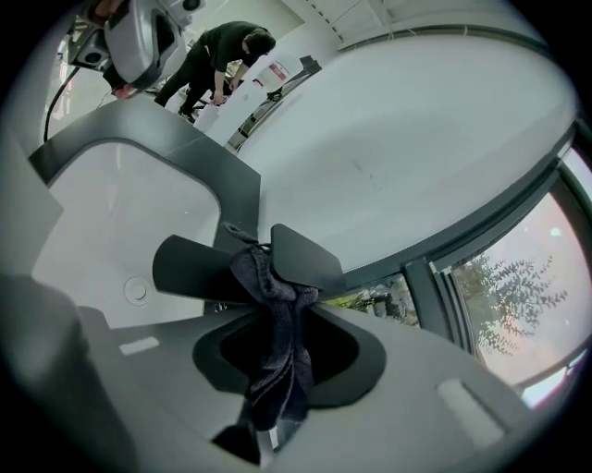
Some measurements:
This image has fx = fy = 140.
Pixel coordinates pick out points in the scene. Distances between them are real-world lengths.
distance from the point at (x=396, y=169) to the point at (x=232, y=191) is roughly 36.4 cm
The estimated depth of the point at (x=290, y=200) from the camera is 35.8 cm.
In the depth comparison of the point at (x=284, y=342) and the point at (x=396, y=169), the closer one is the point at (x=284, y=342).
